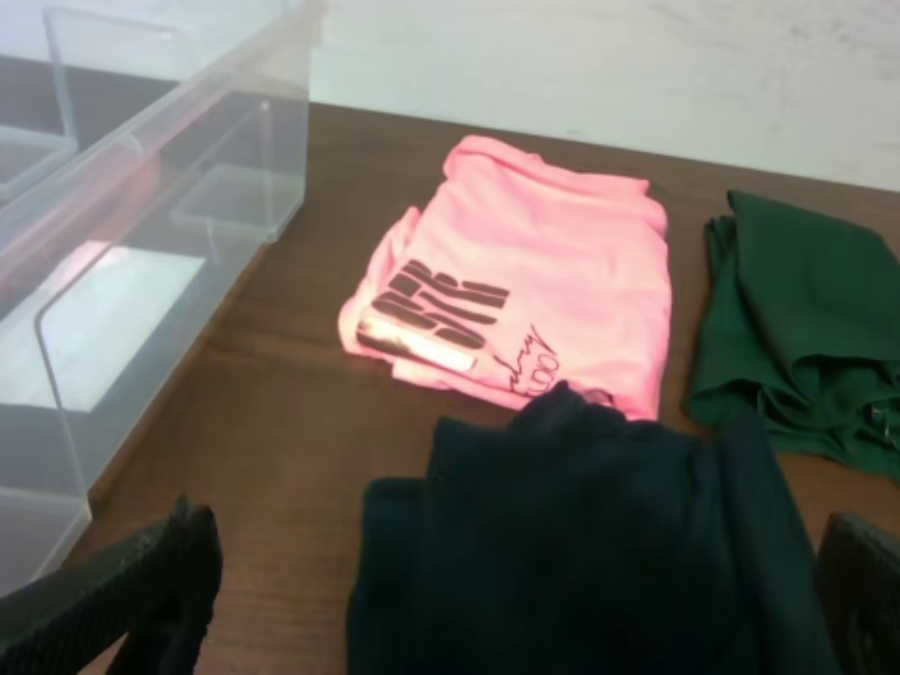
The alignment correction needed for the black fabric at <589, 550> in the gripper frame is 29 mm to the right and 107 mm down.
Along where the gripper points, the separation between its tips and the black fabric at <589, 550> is 113 mm.
